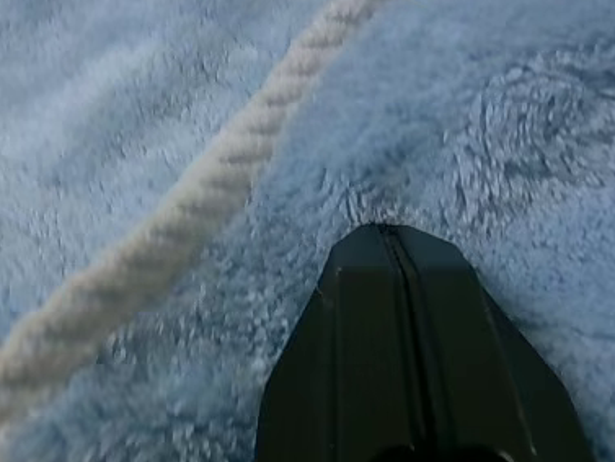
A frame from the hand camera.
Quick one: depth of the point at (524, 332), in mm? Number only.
85
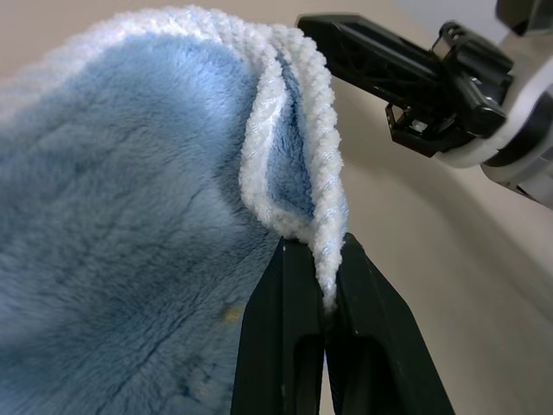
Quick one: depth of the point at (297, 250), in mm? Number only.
73
